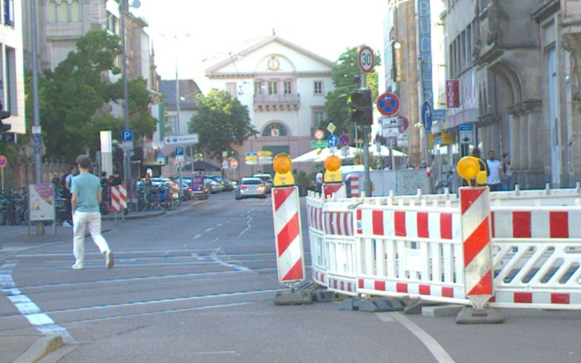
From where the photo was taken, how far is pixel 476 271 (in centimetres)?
2230

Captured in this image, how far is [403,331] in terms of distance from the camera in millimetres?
20528

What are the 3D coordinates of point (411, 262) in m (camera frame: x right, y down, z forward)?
(1.22, 0.80, 23.28)

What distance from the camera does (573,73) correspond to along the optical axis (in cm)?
6202

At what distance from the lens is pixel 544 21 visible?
2464 inches

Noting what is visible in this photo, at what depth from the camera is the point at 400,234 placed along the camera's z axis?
76.4 feet

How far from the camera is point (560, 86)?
62.6 metres

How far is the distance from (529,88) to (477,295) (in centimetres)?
4604

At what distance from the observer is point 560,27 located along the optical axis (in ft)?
205

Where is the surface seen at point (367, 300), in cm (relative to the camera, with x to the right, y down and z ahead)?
(79, 121, 2374)

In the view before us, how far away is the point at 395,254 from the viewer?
23.5 meters

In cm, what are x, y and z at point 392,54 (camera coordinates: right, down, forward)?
(213, -264, 4853)

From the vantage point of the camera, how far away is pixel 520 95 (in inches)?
3030
